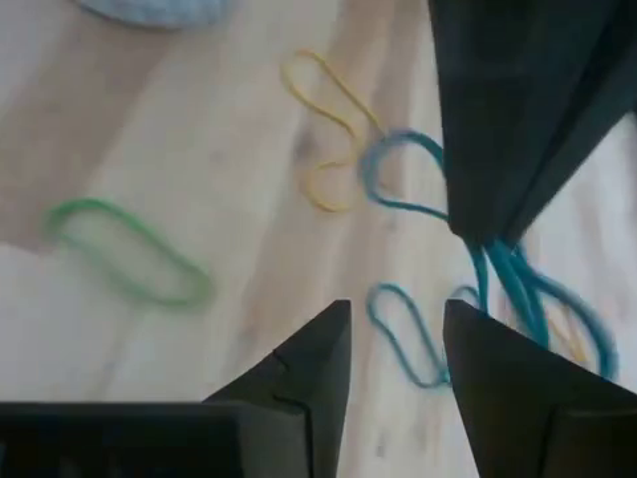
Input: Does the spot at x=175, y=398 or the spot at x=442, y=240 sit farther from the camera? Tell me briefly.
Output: I think the spot at x=442, y=240.
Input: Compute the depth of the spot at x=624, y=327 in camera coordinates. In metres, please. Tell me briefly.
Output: 0.354 metres or so.
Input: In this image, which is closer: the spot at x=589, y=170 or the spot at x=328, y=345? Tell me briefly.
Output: The spot at x=328, y=345 sits closer.
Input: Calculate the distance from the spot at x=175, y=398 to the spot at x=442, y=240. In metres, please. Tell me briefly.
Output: Roughly 0.196 metres.
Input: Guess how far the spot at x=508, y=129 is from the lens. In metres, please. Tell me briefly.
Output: It's 0.082 metres away.
